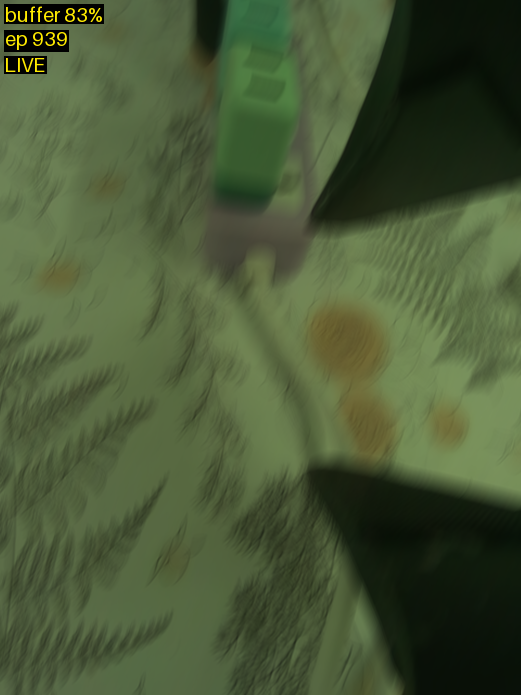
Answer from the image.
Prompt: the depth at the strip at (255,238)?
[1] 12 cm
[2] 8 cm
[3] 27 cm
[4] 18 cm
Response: [4]

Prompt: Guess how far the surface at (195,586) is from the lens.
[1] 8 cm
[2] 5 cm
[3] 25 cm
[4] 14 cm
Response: [4]

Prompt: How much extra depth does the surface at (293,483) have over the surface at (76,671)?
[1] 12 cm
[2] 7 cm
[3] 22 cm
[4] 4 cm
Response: [4]

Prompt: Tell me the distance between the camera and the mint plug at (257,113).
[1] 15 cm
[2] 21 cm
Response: [1]

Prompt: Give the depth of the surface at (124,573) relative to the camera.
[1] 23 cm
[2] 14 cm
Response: [2]

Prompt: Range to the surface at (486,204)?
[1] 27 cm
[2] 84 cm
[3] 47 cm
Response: [1]

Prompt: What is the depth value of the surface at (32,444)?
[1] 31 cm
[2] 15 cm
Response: [2]

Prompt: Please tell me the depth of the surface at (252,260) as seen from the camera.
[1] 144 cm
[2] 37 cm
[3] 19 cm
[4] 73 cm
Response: [3]

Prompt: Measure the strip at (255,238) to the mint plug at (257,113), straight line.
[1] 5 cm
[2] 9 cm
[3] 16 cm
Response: [1]

